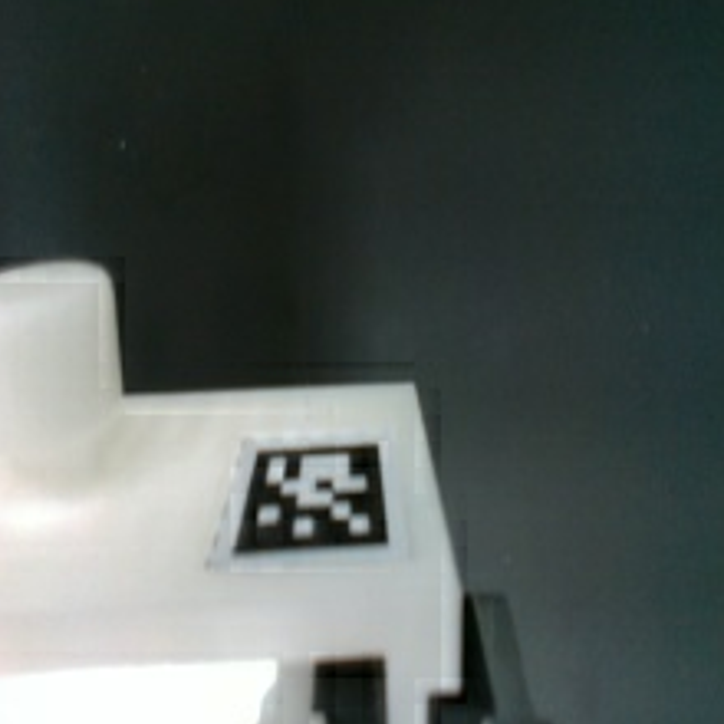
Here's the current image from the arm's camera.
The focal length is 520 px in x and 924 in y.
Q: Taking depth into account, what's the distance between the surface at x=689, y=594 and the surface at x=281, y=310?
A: About 15 cm
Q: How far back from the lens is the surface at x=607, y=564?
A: About 17 cm
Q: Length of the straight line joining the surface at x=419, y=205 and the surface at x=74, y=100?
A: About 9 cm
